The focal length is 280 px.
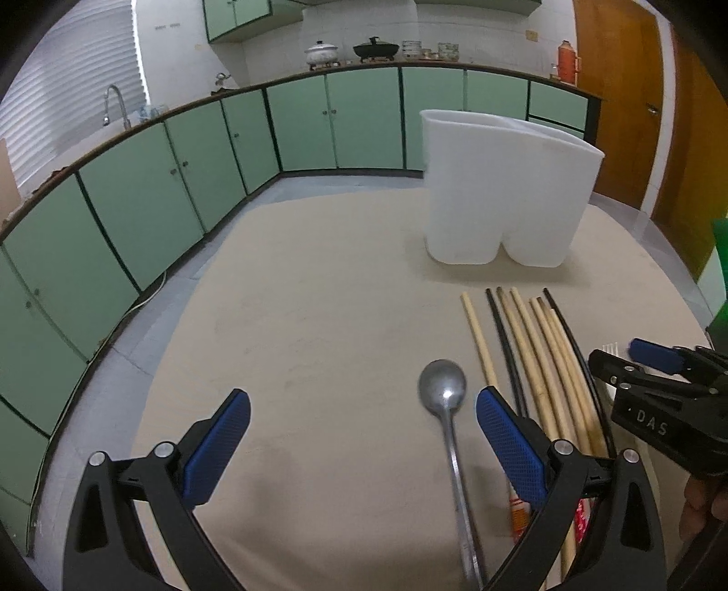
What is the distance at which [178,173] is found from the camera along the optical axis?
1.024m

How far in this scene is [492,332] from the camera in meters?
0.179

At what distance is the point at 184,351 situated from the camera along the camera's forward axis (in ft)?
0.628

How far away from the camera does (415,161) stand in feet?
5.098

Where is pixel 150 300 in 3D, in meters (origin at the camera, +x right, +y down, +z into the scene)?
(-1.037, -0.041, 1.066)

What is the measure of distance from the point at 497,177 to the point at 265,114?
6.579 ft

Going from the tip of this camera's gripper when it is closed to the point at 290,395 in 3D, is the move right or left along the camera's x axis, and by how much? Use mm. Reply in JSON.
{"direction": "left", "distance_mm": 45}

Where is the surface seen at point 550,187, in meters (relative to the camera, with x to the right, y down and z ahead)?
(0.142, -0.093, 0.163)

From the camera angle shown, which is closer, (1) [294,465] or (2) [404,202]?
(1) [294,465]

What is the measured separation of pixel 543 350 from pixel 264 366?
193 millimetres

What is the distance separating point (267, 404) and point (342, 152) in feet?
6.086

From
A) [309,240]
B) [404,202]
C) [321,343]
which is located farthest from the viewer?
[404,202]

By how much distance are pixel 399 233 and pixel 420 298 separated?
92mm

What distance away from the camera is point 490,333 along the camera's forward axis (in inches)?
7.05

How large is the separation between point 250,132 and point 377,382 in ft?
6.208

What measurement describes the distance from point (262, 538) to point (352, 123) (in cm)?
187.8

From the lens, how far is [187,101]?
4.146 ft

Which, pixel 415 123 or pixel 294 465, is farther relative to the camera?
pixel 415 123

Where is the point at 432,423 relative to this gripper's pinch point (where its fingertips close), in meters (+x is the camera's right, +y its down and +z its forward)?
(0.038, 0.029, 0.012)

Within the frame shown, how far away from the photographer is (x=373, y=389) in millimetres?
160

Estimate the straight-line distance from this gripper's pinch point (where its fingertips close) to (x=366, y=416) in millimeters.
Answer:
32

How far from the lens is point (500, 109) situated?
1.117m

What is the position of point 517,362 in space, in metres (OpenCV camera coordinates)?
(0.101, 0.035, 0.162)

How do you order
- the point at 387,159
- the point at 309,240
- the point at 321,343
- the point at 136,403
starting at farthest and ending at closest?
the point at 387,159 → the point at 136,403 → the point at 309,240 → the point at 321,343

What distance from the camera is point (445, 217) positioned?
7.92 inches

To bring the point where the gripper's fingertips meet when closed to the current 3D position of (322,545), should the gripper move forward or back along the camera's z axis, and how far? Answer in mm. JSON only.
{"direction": "back", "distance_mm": 31}

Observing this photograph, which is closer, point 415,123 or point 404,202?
point 404,202
